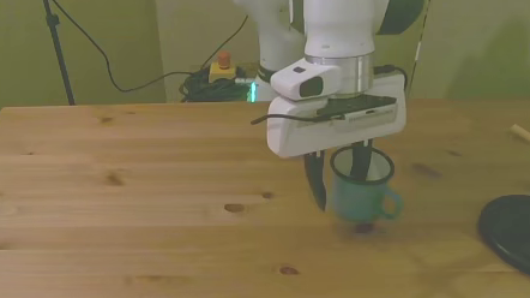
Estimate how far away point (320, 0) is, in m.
0.551
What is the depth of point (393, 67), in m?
0.635
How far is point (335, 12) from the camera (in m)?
0.547
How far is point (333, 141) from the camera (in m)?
0.625
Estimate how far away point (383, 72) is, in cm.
63.2
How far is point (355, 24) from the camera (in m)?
0.552
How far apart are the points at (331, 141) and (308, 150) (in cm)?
3.4
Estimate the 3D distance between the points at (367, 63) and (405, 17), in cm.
10.6
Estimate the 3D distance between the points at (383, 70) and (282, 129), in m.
0.167
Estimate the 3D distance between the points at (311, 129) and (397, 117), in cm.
13.3
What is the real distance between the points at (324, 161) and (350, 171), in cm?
6.3
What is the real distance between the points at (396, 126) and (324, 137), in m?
0.112
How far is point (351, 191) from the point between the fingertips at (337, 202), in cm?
2.7
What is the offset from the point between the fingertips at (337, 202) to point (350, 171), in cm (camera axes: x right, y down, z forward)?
1.7, -4.6, -0.6
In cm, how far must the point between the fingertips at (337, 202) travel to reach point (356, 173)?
5.2
